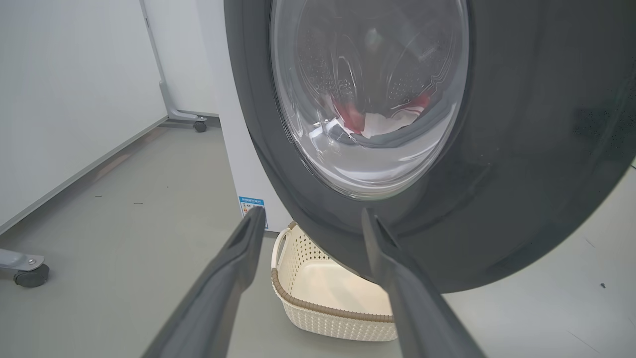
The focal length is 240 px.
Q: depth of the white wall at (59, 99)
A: 0.685 m
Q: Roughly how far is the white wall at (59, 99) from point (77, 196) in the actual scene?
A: 0.317 m
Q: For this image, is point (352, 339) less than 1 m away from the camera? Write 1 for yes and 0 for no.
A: 1
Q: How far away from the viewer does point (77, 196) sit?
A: 0.795 m
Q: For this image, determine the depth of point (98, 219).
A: 0.711 m
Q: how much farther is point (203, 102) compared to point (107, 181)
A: 0.274 m
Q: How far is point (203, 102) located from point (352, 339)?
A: 1.164 m
